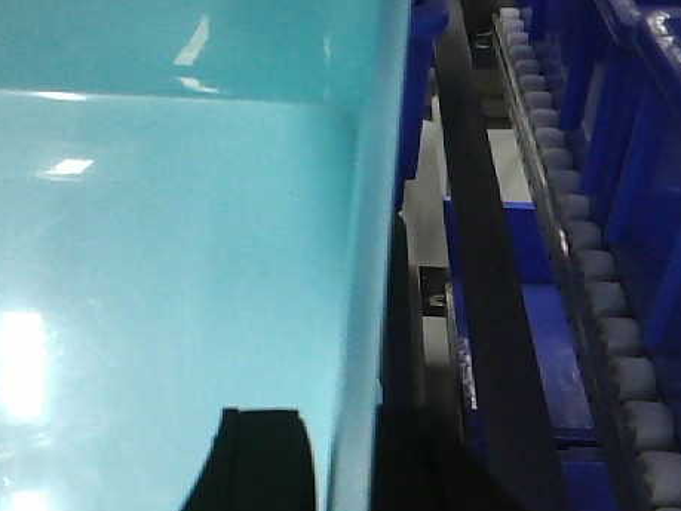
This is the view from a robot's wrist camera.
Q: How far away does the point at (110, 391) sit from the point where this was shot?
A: 7.8 inches
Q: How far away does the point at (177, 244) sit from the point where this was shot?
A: 8.2 inches
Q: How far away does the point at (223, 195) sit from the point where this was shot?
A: 8.5 inches
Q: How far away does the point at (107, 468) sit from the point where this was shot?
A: 7.8 inches
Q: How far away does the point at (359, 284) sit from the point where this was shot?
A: 4.7 inches
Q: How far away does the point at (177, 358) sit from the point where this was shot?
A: 8.0 inches
